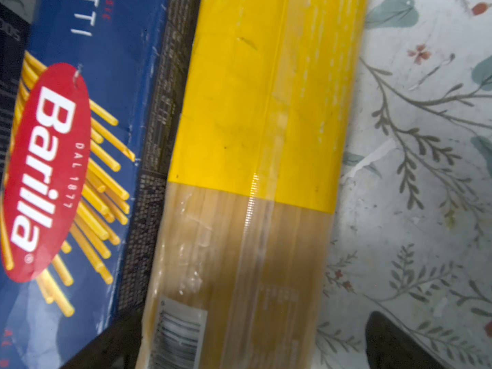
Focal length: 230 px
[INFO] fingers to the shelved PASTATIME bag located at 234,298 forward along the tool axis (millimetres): 6
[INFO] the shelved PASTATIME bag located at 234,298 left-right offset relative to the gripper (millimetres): left: 7
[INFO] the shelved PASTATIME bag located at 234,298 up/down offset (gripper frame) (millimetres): up: 7
